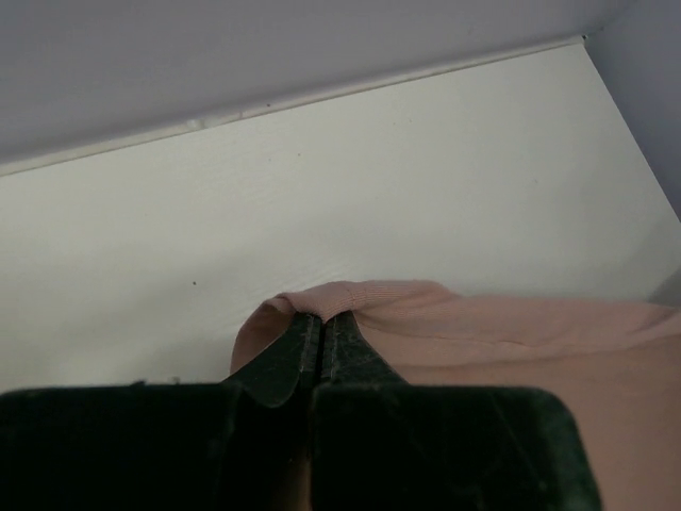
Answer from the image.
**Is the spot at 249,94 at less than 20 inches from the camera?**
Yep.

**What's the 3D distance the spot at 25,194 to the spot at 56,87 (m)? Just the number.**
0.067

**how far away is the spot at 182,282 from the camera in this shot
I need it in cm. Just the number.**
24.9

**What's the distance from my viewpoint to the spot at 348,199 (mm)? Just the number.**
315

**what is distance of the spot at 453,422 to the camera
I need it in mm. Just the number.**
32

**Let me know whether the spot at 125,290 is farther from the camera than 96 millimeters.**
Yep.

